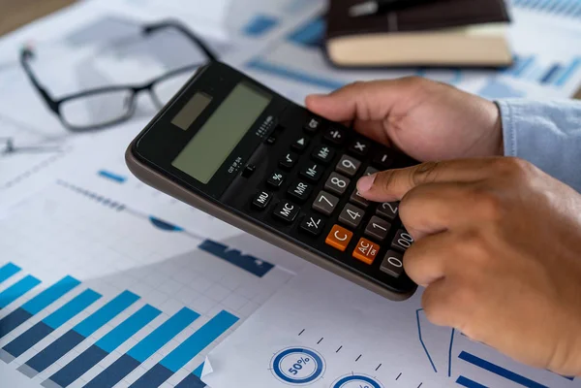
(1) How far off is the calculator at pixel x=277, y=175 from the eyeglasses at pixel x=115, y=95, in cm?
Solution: 21.6
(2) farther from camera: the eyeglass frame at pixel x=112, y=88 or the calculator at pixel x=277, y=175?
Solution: eyeglass frame
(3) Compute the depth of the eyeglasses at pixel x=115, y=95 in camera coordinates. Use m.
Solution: 0.754
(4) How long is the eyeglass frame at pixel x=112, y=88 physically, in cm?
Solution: 12.6
